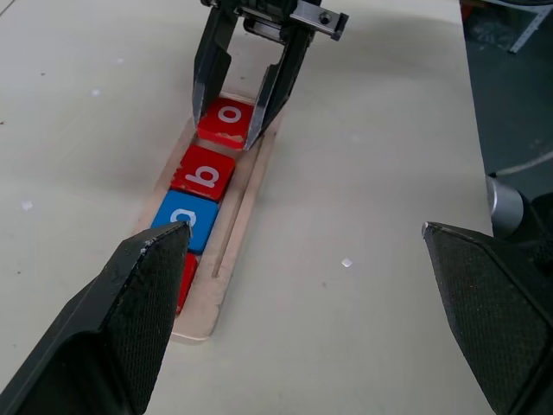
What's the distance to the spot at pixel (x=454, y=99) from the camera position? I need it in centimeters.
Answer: Roughly 27 cm.
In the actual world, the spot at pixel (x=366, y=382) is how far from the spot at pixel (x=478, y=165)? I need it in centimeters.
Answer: Just about 17 cm.
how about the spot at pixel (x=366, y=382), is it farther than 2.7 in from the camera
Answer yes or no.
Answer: Yes
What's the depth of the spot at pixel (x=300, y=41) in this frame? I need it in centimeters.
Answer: That's 18 cm.
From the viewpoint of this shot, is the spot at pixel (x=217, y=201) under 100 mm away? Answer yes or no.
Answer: No
